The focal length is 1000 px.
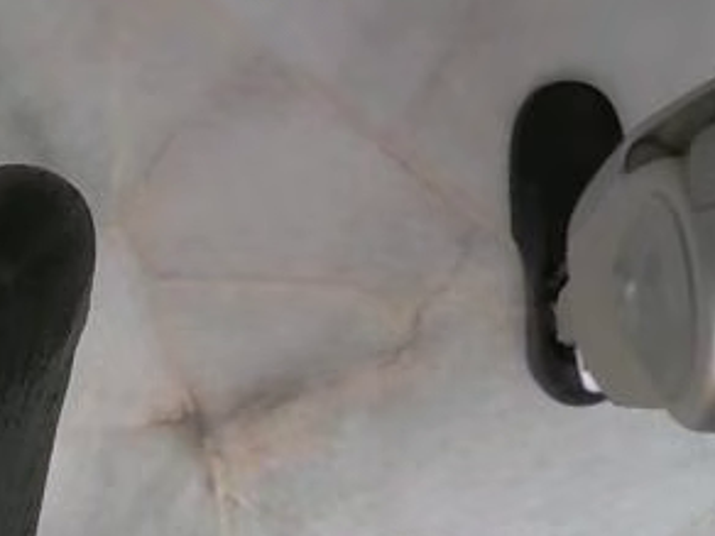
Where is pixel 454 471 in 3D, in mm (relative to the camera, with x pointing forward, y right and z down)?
(629, 60, 125)

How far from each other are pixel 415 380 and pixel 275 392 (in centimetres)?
8.8

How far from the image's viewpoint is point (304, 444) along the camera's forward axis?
24.88 inches

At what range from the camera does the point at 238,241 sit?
61.1cm

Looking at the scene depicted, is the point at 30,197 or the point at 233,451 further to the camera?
the point at 233,451

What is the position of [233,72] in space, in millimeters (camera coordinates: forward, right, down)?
(593, -76, -120)

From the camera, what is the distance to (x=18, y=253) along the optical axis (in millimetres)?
82

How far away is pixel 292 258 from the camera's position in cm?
61.1

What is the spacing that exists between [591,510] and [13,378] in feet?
1.95

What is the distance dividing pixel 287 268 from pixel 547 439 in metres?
0.19

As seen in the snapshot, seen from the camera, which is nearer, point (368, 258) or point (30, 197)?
point (30, 197)

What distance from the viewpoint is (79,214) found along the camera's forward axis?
9.7 centimetres

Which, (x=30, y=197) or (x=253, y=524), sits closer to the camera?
(x=30, y=197)

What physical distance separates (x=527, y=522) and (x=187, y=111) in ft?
1.09

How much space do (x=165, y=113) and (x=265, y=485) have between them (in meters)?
0.24

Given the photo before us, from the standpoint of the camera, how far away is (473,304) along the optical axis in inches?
24.00

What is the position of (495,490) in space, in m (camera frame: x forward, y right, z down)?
(0.630, 0.086, 0.137)

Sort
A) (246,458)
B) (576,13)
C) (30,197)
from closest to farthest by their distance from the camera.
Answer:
(30,197) < (576,13) < (246,458)

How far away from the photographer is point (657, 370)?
0.907 feet

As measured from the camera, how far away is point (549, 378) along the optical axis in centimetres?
60.5

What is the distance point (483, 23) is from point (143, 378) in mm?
307

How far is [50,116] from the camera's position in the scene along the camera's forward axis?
606 mm

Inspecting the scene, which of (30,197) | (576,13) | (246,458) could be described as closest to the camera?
(30,197)
